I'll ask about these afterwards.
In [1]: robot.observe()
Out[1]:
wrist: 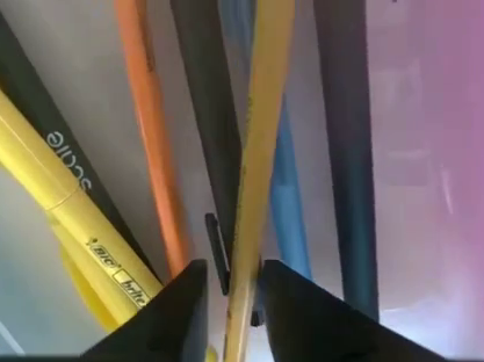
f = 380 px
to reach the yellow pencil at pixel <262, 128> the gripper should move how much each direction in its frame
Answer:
0.3 centimetres right, 4.4 centimetres up and 1.4 centimetres back
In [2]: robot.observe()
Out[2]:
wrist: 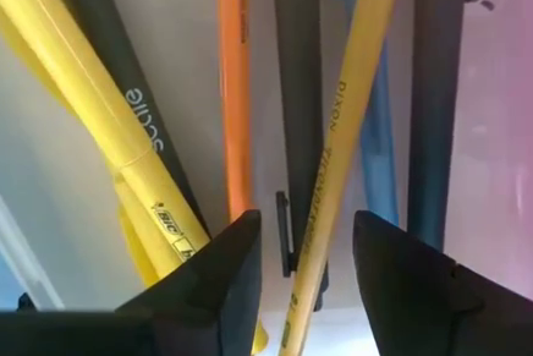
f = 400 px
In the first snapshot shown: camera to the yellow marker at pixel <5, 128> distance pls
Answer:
approx. 8.6 centimetres
